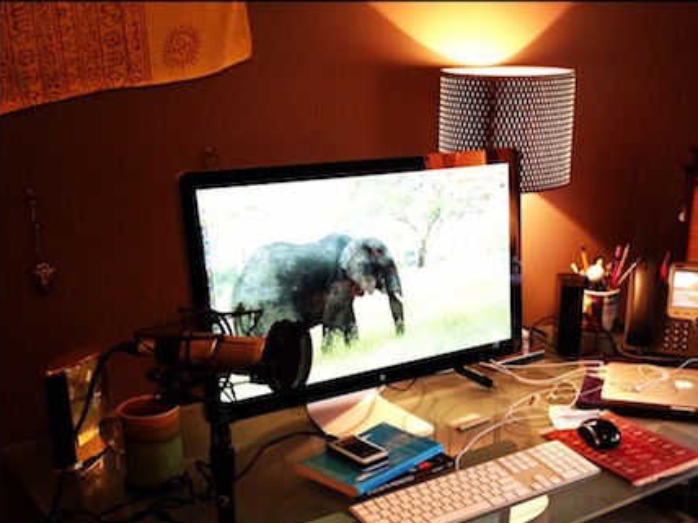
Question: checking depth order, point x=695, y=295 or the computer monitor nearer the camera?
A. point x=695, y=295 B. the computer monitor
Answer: B

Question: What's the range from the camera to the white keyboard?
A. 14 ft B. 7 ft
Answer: B

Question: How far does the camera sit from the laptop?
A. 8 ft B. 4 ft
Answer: A

